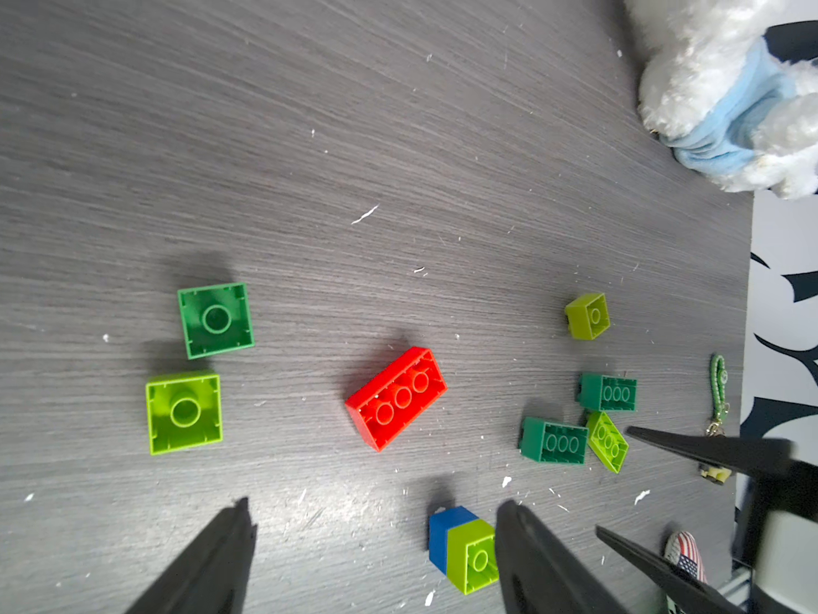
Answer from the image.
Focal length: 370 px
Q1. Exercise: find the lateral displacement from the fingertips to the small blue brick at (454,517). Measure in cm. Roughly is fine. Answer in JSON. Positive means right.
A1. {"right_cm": 6}

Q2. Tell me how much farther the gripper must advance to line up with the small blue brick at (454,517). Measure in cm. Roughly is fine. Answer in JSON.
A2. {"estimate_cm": 12}

